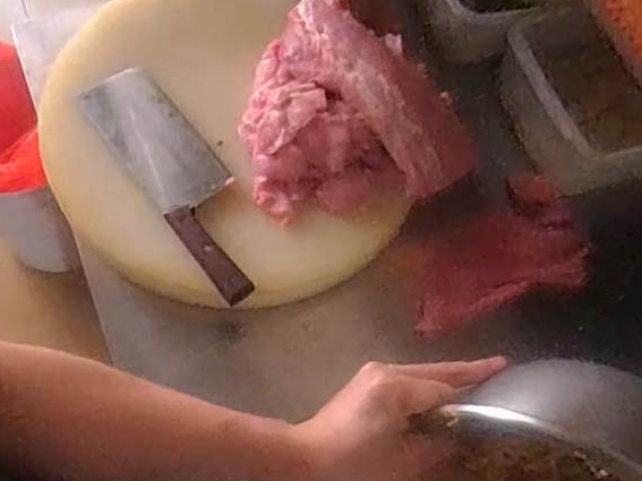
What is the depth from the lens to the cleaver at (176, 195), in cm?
67.8
